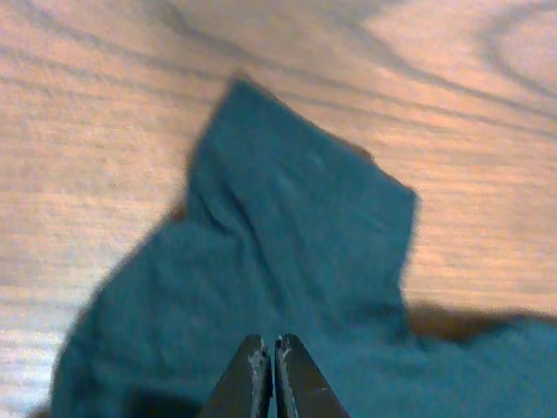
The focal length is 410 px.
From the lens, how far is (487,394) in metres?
0.26

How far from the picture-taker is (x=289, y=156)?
227 millimetres

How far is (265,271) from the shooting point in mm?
227

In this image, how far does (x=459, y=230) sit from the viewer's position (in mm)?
251

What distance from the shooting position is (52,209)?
0.20 metres

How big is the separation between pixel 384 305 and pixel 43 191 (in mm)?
197

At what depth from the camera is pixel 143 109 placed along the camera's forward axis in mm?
210

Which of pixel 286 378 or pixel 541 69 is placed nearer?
pixel 286 378

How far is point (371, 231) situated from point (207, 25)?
14.5 centimetres

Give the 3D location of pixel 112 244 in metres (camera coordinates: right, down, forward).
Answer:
(-0.086, 0.018, 0.210)

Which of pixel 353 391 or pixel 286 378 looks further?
pixel 353 391

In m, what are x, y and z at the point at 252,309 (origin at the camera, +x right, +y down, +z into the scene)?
(-0.014, 0.056, 0.226)

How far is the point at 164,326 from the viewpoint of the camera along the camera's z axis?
0.711 feet

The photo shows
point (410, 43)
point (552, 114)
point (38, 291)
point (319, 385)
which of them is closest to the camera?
point (319, 385)

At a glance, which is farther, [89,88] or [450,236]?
[450,236]

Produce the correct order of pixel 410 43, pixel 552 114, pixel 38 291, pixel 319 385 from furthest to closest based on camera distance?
pixel 552 114 → pixel 410 43 → pixel 38 291 → pixel 319 385

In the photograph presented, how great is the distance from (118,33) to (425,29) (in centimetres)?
17.3

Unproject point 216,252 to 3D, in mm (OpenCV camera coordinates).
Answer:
(-34, 24, 221)

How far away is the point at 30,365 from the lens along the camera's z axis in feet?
0.67

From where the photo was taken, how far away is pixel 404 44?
238 mm

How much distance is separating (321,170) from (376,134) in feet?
0.13

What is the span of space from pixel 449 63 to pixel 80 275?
241 mm

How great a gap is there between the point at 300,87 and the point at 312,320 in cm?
13.2
